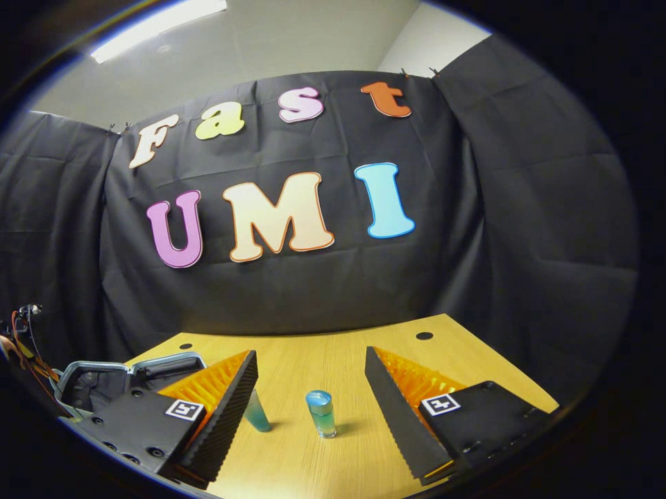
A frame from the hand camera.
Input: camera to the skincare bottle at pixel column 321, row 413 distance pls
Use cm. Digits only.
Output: 26.4
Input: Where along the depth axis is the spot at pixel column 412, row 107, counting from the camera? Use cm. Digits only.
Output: 92.4
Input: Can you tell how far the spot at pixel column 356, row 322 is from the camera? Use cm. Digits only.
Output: 82.5
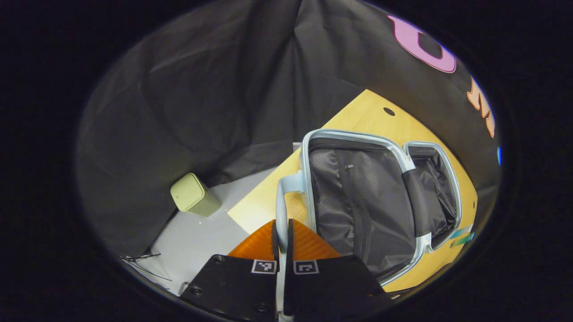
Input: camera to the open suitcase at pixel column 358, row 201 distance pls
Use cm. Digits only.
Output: 19.7
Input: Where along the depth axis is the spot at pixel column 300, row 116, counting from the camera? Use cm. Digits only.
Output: 87.2
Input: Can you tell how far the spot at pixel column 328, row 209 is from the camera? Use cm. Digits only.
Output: 18.4
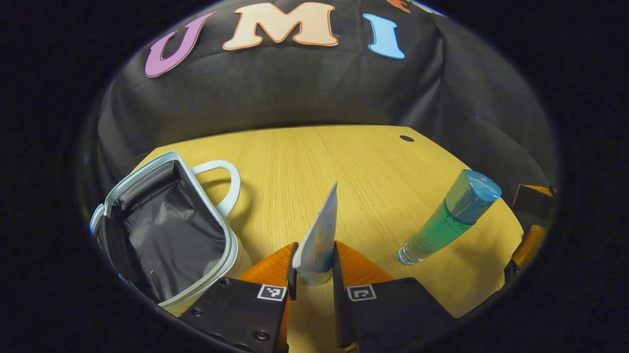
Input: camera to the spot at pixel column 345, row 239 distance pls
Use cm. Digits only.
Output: 17.2
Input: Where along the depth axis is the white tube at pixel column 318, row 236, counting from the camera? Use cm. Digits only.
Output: 10.5
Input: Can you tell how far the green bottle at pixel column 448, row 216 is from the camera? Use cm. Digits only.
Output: 8.5
